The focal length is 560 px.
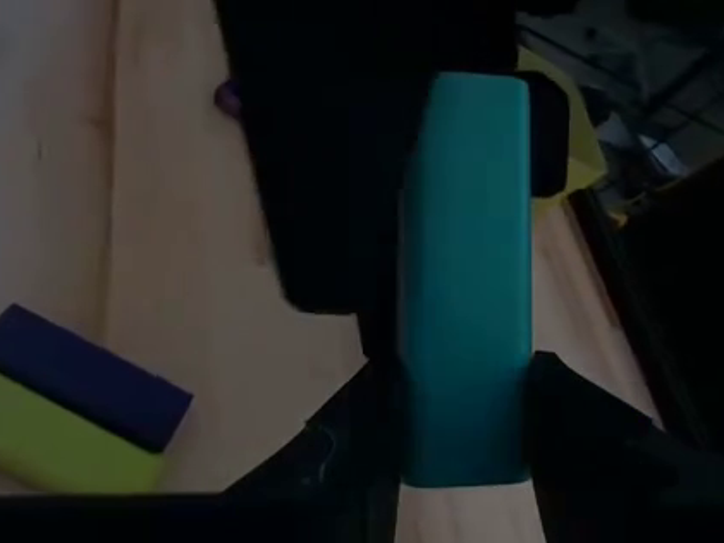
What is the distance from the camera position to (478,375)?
96 mm

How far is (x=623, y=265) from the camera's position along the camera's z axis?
47.0 centimetres

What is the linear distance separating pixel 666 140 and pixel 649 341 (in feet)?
9.647

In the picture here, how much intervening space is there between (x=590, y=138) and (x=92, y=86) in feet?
1.201

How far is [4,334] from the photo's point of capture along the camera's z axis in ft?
0.689

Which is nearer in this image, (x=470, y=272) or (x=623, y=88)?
(x=470, y=272)

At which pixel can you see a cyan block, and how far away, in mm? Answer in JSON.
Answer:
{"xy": [460, 279], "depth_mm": 98}

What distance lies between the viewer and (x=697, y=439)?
0.393 m

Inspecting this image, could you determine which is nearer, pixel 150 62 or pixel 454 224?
pixel 454 224

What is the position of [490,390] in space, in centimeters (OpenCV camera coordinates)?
(2.3, 2.1, 9.6)

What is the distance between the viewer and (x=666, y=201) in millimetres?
1555

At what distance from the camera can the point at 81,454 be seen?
20.2 centimetres

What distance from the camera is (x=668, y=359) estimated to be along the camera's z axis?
1.410 feet

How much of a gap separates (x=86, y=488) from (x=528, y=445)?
0.169 metres

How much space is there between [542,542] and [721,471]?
27.6 centimetres

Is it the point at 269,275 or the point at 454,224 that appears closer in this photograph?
the point at 454,224

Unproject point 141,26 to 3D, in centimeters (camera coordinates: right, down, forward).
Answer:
(-13.1, -14.7, 34.8)

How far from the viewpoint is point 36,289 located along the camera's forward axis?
23.8cm
